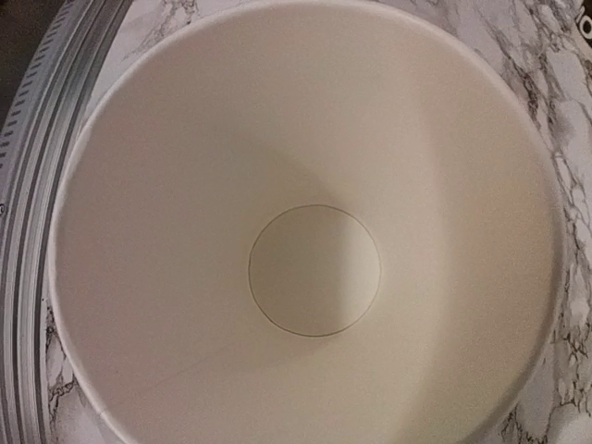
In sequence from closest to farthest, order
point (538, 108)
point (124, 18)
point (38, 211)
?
point (538, 108) → point (38, 211) → point (124, 18)

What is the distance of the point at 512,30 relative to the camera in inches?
6.72

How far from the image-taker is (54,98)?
0.206m

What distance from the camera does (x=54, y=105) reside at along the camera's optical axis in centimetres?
20.3

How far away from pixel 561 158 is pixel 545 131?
20mm

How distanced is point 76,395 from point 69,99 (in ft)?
0.709

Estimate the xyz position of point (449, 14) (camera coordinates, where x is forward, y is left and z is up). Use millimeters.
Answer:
(178, -117, 149)

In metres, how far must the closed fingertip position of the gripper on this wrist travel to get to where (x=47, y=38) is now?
0.384

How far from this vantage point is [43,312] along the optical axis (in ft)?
0.530

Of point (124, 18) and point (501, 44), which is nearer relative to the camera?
point (501, 44)

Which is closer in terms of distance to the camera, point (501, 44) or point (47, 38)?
point (501, 44)

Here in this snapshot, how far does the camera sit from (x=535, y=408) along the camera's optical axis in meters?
0.116

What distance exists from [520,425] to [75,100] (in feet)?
1.202

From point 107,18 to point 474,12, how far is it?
31.4 centimetres

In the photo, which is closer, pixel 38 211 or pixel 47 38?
pixel 38 211

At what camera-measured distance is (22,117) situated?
0.681 feet

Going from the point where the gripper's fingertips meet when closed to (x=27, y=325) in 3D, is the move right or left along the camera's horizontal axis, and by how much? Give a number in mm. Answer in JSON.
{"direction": "left", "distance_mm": 183}

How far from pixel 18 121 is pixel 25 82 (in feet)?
0.172

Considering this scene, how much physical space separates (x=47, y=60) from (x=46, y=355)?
10.45 inches

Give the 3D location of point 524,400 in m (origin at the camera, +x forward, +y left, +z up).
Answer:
(0.118, -0.125, -0.096)

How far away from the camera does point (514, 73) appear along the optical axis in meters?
0.162

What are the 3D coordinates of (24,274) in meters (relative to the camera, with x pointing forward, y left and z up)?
(0.170, 0.187, -0.038)

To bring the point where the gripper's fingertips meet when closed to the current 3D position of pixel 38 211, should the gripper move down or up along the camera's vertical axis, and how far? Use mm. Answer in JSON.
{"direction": "up", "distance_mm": 58}

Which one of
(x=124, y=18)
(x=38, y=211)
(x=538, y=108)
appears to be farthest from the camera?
(x=124, y=18)

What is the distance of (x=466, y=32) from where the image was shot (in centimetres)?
17.3

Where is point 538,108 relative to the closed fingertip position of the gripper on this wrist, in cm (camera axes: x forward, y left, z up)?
(6.1, -16.2, 12.4)

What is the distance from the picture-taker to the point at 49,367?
15.2cm
